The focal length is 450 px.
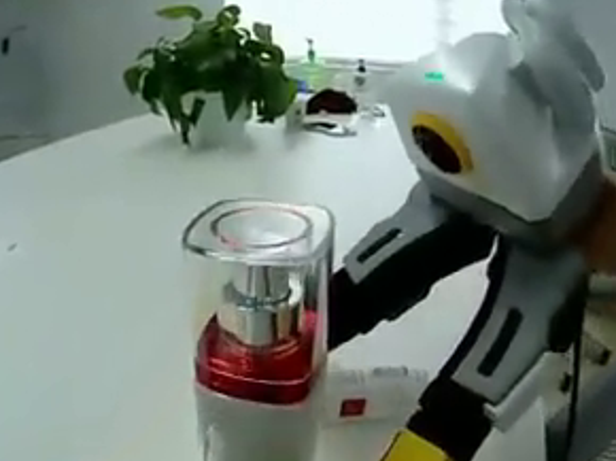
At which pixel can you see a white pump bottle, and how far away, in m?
(258, 387), 0.121 m

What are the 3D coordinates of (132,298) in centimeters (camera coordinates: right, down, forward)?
(-16.0, 6.1, 38.6)

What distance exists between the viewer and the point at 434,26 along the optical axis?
211.1 cm

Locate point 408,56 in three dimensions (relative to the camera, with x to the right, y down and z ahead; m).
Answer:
(0.570, -0.906, 2.203)

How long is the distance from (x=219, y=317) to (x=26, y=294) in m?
0.364

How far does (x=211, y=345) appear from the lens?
12.4cm

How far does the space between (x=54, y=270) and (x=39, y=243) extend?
97mm

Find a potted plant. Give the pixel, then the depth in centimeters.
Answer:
(213, 71), 86.7 centimeters

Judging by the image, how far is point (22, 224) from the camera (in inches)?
22.11

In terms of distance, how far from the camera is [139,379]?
286 mm

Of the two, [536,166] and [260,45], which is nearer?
[536,166]

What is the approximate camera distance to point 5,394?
0.251 metres

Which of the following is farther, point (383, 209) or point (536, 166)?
point (383, 209)

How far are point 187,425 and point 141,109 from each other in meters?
2.700

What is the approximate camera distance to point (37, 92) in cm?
268.2

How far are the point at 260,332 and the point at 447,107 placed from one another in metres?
0.092

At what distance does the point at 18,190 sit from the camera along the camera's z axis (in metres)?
0.726

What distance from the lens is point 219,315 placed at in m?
0.121

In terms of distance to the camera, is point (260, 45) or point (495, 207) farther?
point (260, 45)
